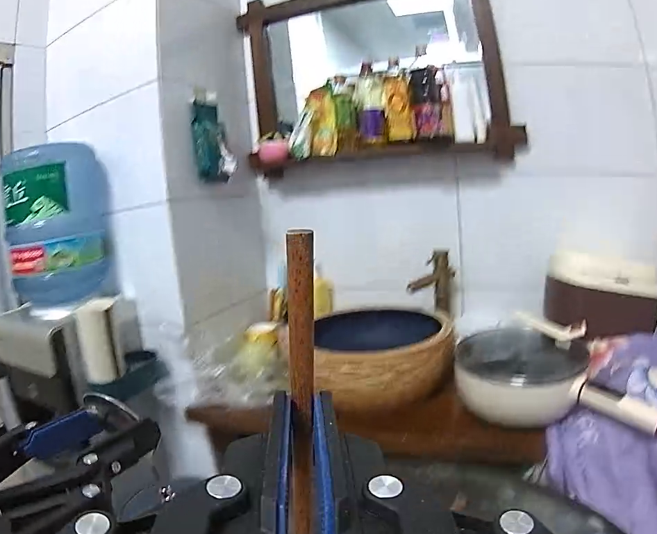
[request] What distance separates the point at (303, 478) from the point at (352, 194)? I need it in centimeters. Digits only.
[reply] 111.1
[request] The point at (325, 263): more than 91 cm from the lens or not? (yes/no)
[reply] yes
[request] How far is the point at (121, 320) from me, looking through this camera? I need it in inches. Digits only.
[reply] 38.2
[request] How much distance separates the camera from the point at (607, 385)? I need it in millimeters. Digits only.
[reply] 627
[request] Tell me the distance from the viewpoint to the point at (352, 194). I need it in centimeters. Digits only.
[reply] 119.1
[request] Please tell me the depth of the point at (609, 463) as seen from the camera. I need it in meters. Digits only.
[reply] 0.567
